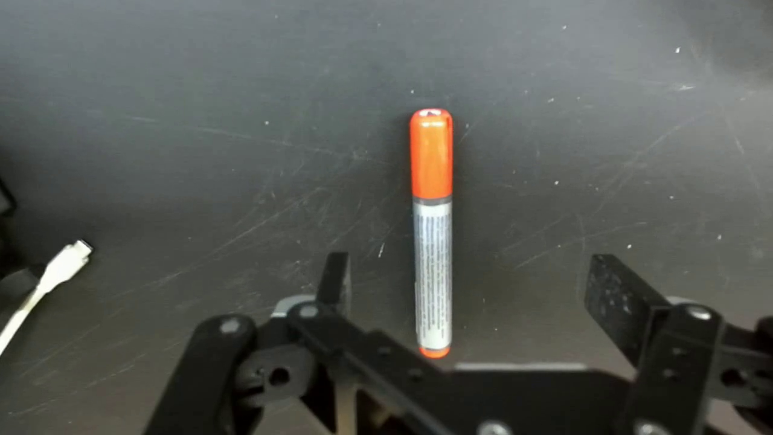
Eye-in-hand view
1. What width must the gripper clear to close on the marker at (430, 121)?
1.7 cm
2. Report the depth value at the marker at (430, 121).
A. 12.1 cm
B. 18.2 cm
B. 18.2 cm
